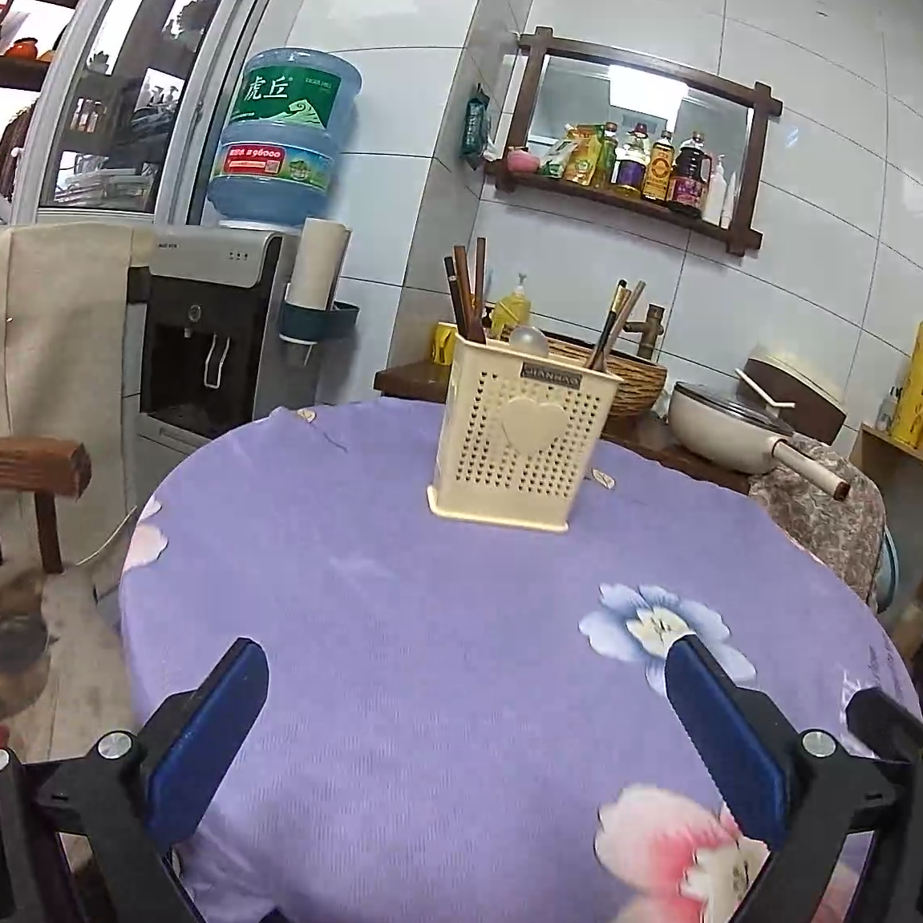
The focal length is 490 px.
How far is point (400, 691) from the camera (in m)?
0.239
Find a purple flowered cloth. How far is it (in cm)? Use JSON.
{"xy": [466, 785], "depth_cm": 19.4}
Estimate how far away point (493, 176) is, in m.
1.178
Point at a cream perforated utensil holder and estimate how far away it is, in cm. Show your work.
Location: (524, 419)
Endpoints: (443, 424), (591, 452)
Size in the image = sqrt((591 - 443)^2 + (452 - 424)^2) = 151 px
True size: about 13.4 cm
Depth = focal length * true size / size in the image = 490 * 13.4 / 151 = 43.5 cm
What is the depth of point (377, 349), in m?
1.037
